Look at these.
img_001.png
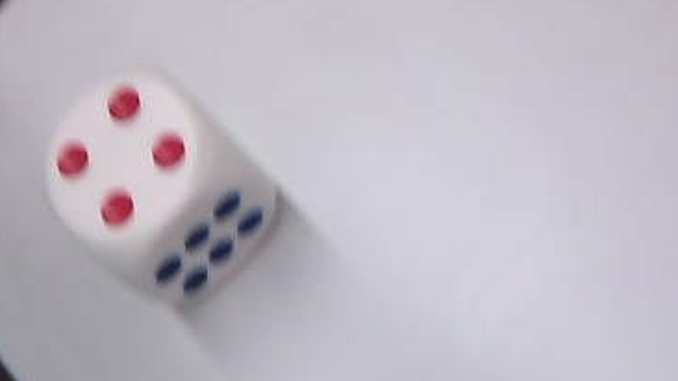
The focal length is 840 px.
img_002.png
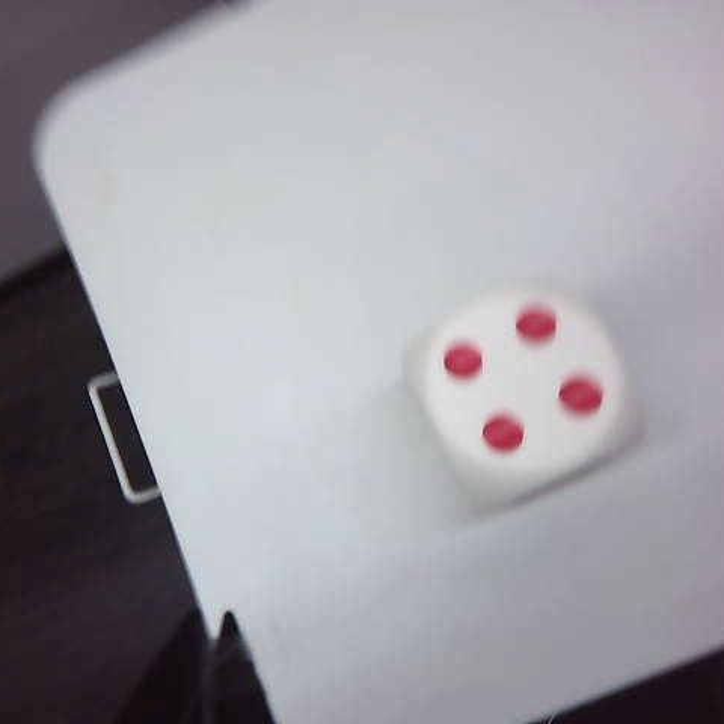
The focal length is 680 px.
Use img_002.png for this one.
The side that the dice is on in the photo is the right.
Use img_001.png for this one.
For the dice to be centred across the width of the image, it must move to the right.
